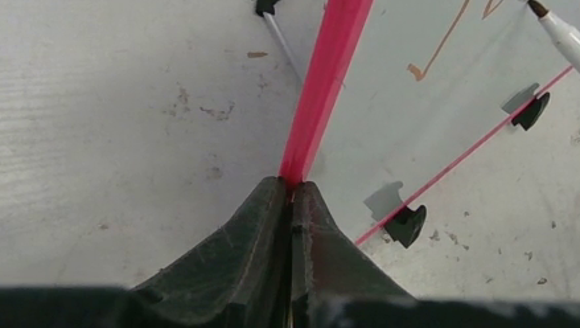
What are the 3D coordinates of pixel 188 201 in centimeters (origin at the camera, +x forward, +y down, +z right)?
(30.0, 1.9, -5.2)

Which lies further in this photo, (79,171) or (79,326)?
(79,171)

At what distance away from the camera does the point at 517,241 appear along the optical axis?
1.373 ft

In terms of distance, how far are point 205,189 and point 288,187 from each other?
6.79 inches

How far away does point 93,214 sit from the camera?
0.278 m

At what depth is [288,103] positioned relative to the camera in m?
0.332

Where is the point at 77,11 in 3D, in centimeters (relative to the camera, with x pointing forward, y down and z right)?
(27.9, -7.5, -10.4)

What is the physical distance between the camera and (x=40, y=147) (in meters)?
0.268

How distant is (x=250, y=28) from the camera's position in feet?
1.061

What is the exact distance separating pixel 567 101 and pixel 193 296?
459mm

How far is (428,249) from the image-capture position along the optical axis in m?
0.376

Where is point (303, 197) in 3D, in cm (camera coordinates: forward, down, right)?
(12.8, 0.7, 0.3)

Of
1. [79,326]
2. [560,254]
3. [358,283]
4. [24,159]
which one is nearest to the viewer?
[79,326]

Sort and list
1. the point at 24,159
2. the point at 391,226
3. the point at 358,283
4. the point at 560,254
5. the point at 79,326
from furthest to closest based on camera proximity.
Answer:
1. the point at 560,254
2. the point at 391,226
3. the point at 24,159
4. the point at 358,283
5. the point at 79,326

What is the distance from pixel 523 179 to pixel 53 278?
0.328 m

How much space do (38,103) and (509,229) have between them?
1.059 feet

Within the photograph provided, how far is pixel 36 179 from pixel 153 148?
0.056 meters

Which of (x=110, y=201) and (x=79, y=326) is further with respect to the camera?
(x=110, y=201)

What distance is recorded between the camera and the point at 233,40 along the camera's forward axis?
0.318 m

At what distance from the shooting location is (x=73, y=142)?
0.275 metres

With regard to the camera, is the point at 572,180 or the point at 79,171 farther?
the point at 572,180

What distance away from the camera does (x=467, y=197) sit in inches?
15.61

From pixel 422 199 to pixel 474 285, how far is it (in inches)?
2.92
